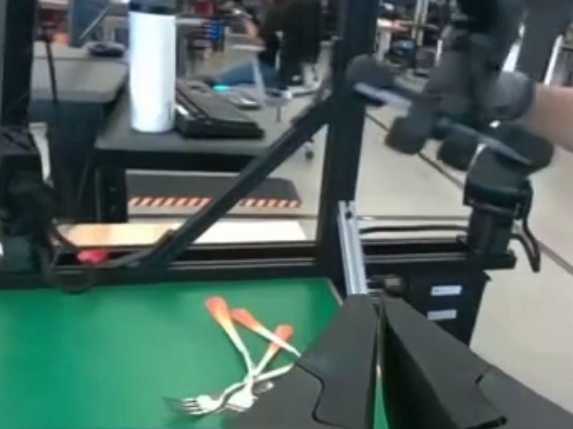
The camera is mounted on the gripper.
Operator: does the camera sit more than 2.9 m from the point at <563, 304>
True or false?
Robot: false
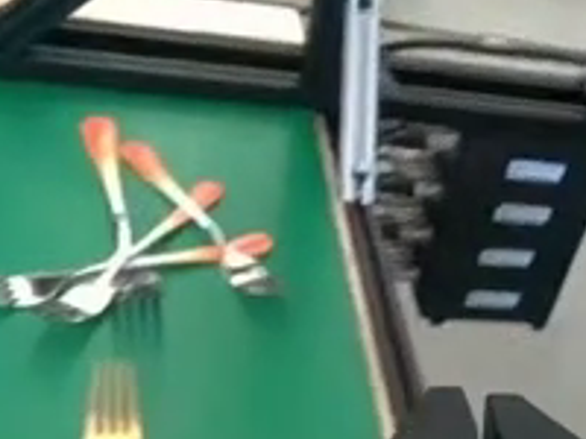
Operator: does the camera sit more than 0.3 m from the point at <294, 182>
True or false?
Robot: true
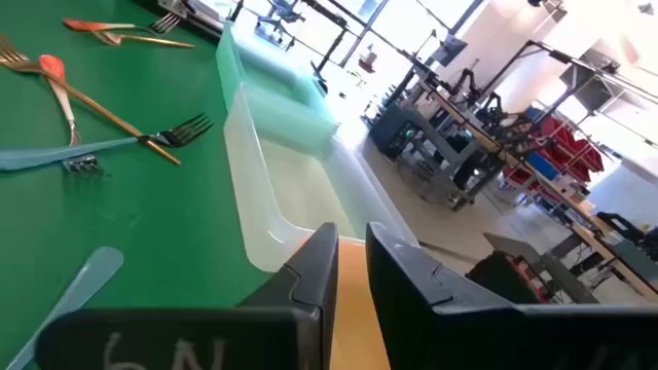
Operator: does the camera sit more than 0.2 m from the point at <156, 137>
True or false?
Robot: true
